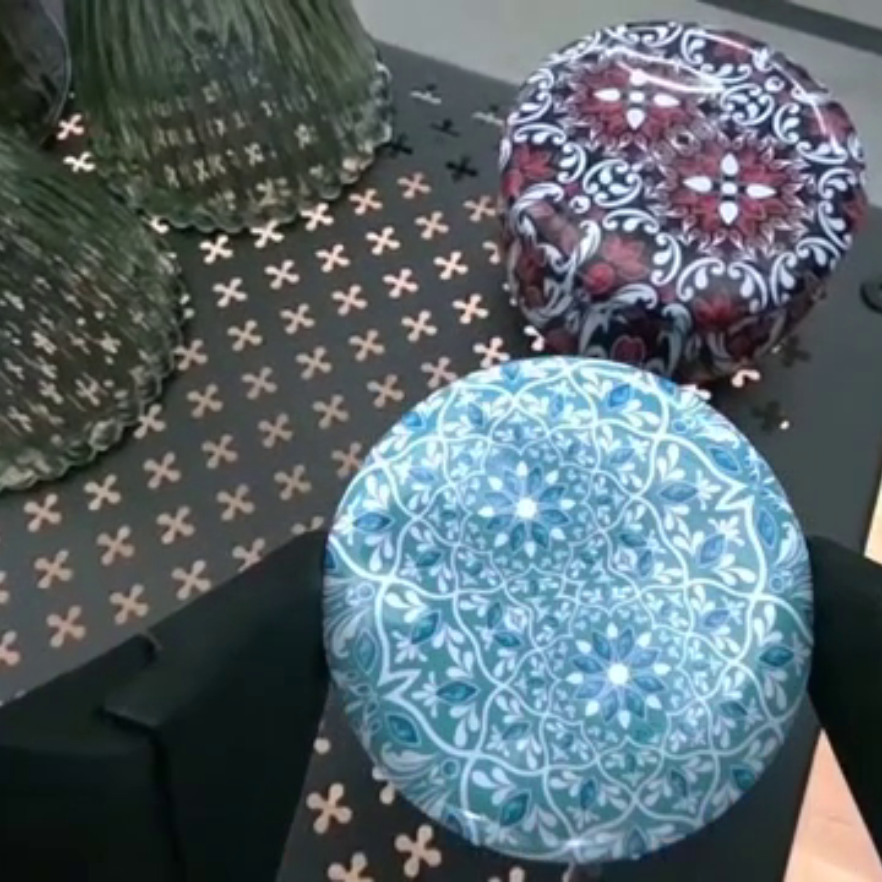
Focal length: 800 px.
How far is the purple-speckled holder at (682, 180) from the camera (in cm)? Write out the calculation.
True size ≈ 5.9 cm
Edges: (501, 159), (854, 241)
Size in pixels = √((854 − 501)² + (241 − 159)²) = 362 px
Distance from the camera = focal length × true size / size in pixels = 800 × 5.9 / 362 = 13.0 cm
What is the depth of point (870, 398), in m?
0.158
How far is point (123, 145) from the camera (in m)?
0.163
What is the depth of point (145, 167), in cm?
16.4
